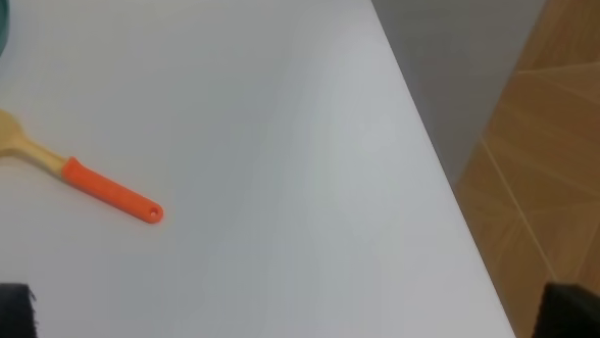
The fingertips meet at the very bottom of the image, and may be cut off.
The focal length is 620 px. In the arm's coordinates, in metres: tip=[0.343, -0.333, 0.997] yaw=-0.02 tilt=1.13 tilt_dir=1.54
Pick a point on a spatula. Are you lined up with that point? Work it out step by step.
Spatula: pixel (60, 172)
Where the gripper would land if it went straight down: below the picture
Gap right in the picture ≈ -0.139 m
Gap up in the picture ≈ 0.244 m
Picture right, in the arm's axes = (cos(yaw), sin(yaw)) = (cos(-0.02), sin(-0.02)) = (1.000, -0.020)
Picture up, in the arm's axes = (-sin(yaw), cos(yaw)) = (0.020, 1.000)
Move = gap right × picture right + gap up × picture up = -0.139 × (1.000, -0.020) + 0.244 × (0.020, 1.000) = (-0.134, 0.247) m
Goal = tip + move = (0.343, -0.333) + (-0.134, 0.247) = (0.209, -0.086) m
Length of the move = √((-0.134)² + 0.247²) = 0.281 m
Lined up (within 0.02 m)? 0.281 ≥ 0.02, so no
